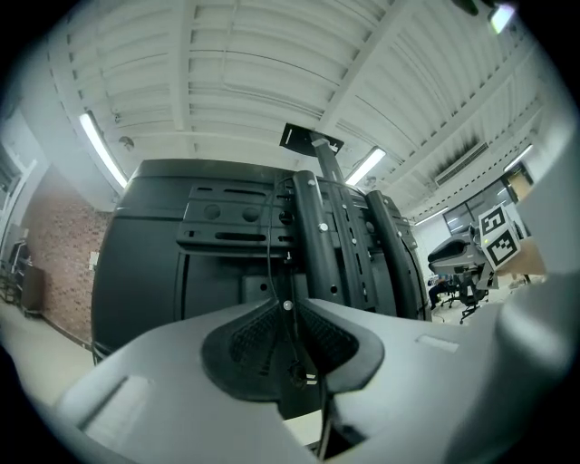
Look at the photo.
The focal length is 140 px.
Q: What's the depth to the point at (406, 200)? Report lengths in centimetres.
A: 276.9 cm
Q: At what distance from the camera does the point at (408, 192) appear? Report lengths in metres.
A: 2.481 m
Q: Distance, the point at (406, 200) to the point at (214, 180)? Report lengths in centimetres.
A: 405.4 cm
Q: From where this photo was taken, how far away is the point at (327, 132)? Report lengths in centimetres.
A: 122.9 cm
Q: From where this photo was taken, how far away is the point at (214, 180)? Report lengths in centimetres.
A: 34.2 cm
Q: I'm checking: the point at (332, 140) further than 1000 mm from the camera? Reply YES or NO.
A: NO
